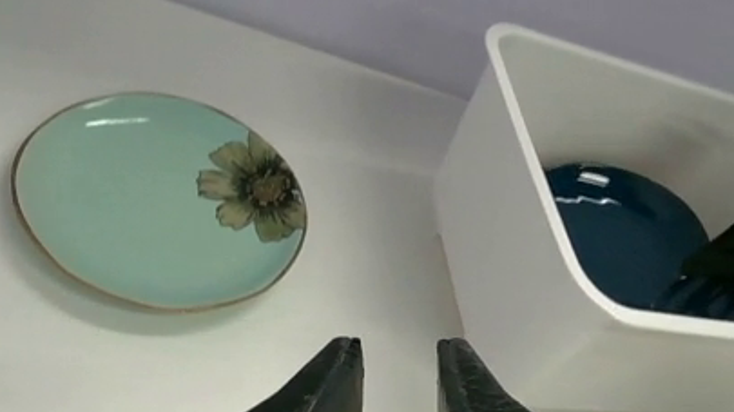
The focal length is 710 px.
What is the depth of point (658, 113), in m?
0.631
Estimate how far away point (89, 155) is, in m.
0.498
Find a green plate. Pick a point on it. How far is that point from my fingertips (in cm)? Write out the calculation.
Where the fingertips would meet: at (395, 349), depth ≈ 14.9 cm
Green plate: at (158, 202), depth ≈ 50.3 cm
Forward = object depth - fingertip depth = 50.3 - 14.9 = 35.4 cm
Right of the fingertips ≈ -18.3 cm
Down from the fingertips ≈ -6.5 cm
Distance = √(forward² + right² + down²) = √(35.4² + (-18.3)² + (-6.5)²) = 40.4 cm
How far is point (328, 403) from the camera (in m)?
0.112
